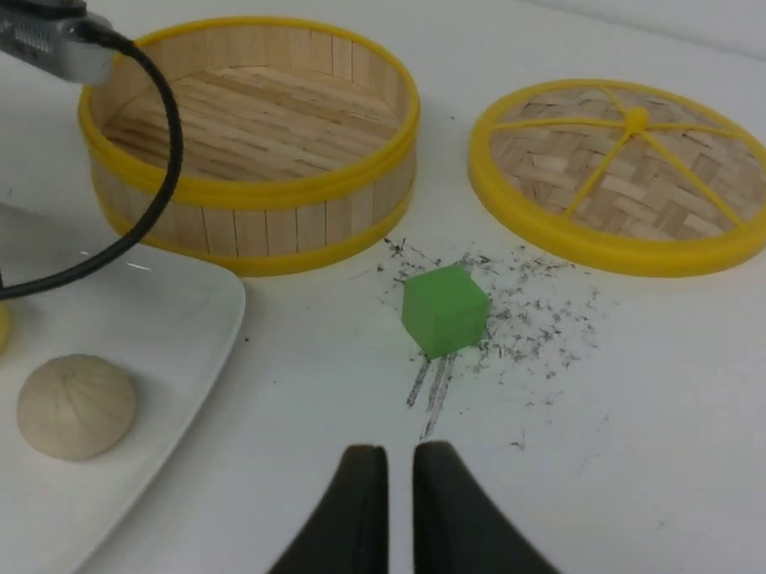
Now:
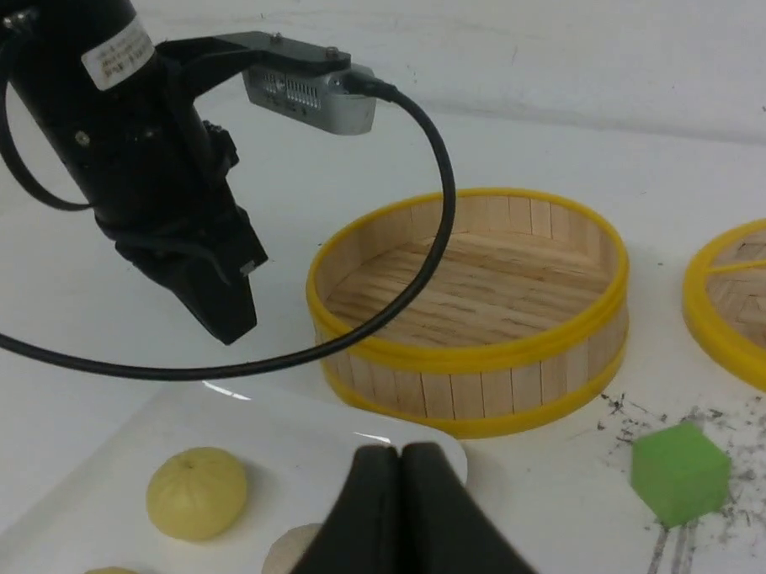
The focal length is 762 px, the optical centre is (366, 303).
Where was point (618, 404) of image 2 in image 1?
[398, 248]
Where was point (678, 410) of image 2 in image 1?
[451, 255]
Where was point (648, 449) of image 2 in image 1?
[418, 289]
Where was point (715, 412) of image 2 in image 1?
[484, 258]
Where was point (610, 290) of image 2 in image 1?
[398, 137]
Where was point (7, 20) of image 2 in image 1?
moved
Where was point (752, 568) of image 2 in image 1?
[498, 394]
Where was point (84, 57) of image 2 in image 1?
moved
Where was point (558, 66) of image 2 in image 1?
out of view
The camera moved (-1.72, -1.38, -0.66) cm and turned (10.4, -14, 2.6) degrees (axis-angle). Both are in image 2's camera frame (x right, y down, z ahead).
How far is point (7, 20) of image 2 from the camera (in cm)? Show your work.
Match in image 1: it moved, so can't triangulate
Depth by eye: about 26.5 cm
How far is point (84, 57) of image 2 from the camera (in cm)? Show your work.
Match in image 1: it moved, so can't triangulate
Depth by eye: about 28.1 cm
